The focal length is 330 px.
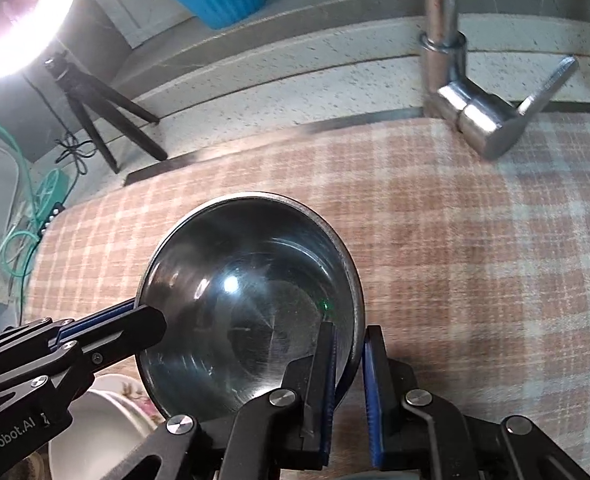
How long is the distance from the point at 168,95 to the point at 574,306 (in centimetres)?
49.3

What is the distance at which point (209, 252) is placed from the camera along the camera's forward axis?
0.520 ft

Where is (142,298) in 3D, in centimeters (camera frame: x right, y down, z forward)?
(-7.5, 2.7, 14.5)

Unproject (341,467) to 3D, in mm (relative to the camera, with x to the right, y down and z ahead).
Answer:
(22, 132, 156)

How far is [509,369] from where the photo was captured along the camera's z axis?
0.468 ft

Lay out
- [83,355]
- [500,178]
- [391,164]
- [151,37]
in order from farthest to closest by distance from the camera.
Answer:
[151,37] > [391,164] > [500,178] > [83,355]

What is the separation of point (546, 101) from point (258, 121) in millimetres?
284

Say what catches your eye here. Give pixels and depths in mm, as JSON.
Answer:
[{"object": "pink checked cloth", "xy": [583, 260], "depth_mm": 145}]

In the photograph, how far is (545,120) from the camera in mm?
189

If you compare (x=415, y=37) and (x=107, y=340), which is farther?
(x=415, y=37)

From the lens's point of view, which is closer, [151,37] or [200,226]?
[200,226]

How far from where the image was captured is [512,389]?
0.137 metres

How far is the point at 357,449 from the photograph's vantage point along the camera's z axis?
0.158m

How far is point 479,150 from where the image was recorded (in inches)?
7.15

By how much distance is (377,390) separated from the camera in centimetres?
7.9

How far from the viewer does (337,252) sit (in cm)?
11.7

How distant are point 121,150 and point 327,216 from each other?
397 mm

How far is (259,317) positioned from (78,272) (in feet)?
0.964
